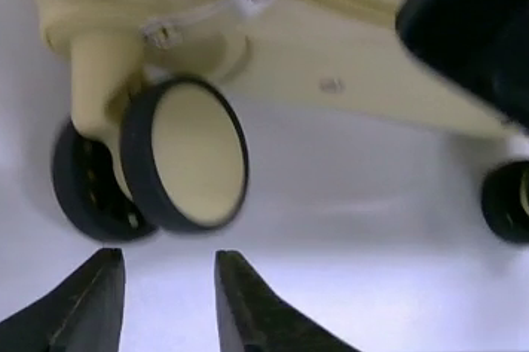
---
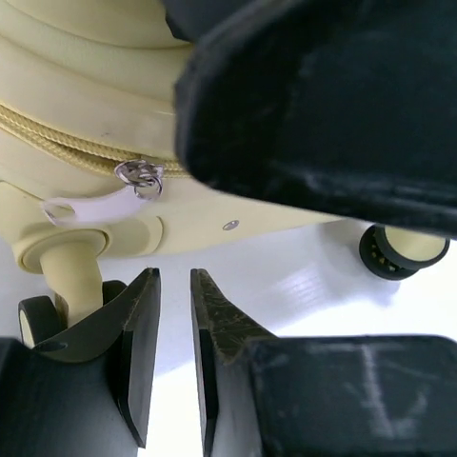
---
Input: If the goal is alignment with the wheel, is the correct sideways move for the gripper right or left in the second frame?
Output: right
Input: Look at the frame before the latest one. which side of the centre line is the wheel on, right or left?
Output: left
